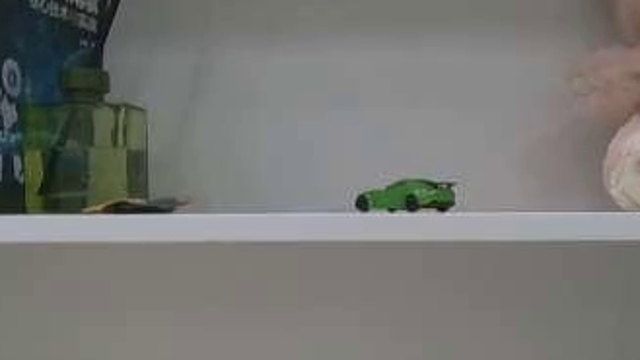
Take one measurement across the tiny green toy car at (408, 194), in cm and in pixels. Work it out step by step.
Physical size ≈ 7.5 cm
Opposite edges: (358, 194), (454, 194)
Apparent size = 454 − 358 = 96 px
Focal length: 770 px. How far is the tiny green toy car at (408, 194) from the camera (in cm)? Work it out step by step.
Distance = focal length × physical size ÷ apparent size = 770 × 7.5 ÷ 96 = 60.2 cm
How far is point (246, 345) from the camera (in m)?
0.76
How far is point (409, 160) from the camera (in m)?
0.73
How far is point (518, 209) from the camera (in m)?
0.73
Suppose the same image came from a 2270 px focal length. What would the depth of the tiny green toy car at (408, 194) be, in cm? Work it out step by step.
Distance = focal length × physical size ÷ apparent size = 2270 × 7.5 ÷ 96 = 177.3 cm
